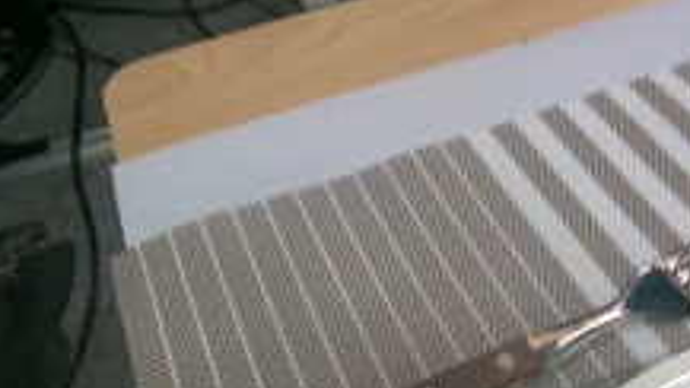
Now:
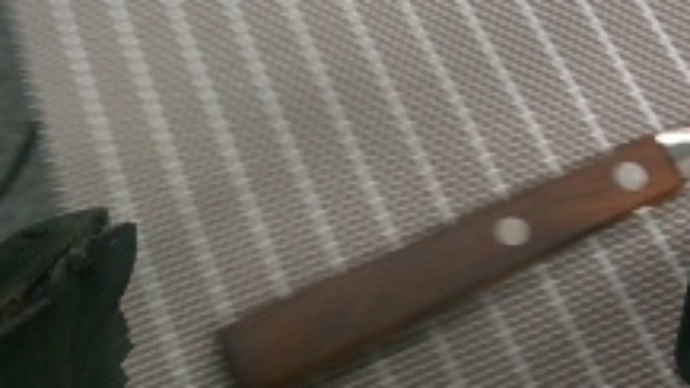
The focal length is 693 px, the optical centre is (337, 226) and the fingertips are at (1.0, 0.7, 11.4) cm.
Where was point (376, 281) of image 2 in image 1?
out of view
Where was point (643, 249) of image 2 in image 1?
out of view
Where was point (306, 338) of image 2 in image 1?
out of view
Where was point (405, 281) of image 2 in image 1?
out of view
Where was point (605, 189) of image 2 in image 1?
[490, 369]
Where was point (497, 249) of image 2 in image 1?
out of view
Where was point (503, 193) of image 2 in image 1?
[427, 377]
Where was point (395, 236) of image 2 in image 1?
out of view
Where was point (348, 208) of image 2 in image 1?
out of view
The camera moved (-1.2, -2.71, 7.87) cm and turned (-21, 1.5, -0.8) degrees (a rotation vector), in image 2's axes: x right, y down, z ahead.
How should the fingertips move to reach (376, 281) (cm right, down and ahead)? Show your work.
Same point in image 1: out of view, so can't triangulate
Estimated depth ~ 13.4 cm
Right of the camera = (x - centre x) * depth / focal length = (376 - 337) * 13.4 / 693 = 0.8 cm
Down from the camera = (y - centre y) * depth / focal length = (281 - 226) * 13.4 / 693 = 1.1 cm
Offset = (right, down, depth) - fingertips = (0.8, 1.1, 13.4) - (1.0, 0.7, 11.4) = (-0.2, 0.4, 2.0) cm
Between the fingers? no
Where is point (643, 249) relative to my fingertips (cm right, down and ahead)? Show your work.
Same point in image 1: out of view, so can't triangulate
Estimated depth ~ 14.3 cm
Right of the camera = (x - centre x) * depth / focal length = (643 - 337) * 14.3 / 693 = 6.3 cm
Down from the camera = (y - centre y) * depth / focal length = (249 - 226) * 14.3 / 693 = 0.5 cm
Offset = (right, down, depth) - fingertips = (6.3, 0.5, 14.3) - (1.0, 0.7, 11.4) = (5.3, -0.2, 2.9) cm
Between the fingers? no
